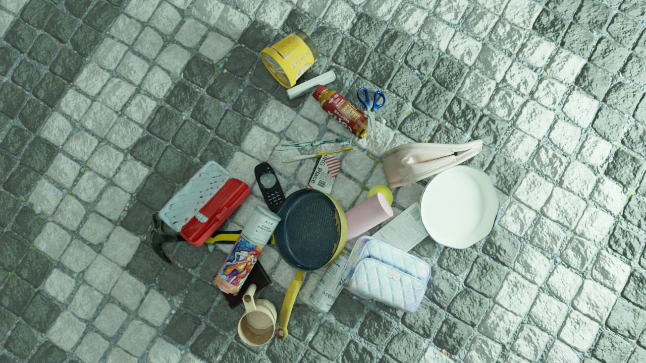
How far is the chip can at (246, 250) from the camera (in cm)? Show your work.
Opposite edges: (269, 210), (222, 292)
Real size parallel to the image plane: about 22.9 cm
Apparent size = sqrt((269 - 222)^2 + (292 - 210)^2) = 95 px
Focal length: about 460 px
Distance from the camera = focal length * real size / apparent size = 460 * 22.9 / 95 = 110.9 cm
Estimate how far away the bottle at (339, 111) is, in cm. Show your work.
Opposite edges: (315, 89), (366, 130)
Real size parallel to the image plane: about 17.2 cm
Apparent size = sqrt((366 - 315)^2 + (130 - 89)^2) = 65 px
Distance from the camera = focal length * real size / apparent size = 460 * 17.2 / 65 = 121.7 cm
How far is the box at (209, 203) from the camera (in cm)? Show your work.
Opposite edges: (230, 174), (175, 232)
Real size parallel to the image plane: about 19.9 cm
Apparent size = sqrt((230 - 175)^2 + (232 - 174)^2) = 80 px
Distance from the camera = focal length * real size / apparent size = 460 * 19.9 / 80 = 114.4 cm
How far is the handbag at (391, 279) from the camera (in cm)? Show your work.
Opposite edges: (348, 259), (425, 291)
Real size parallel to the image plane: about 19.8 cm
Apparent size = sqrt((425 - 348)^2 + (291 - 259)^2) = 83 px
Distance from the camera = focal length * real size / apparent size = 460 * 19.8 / 83 = 109.7 cm
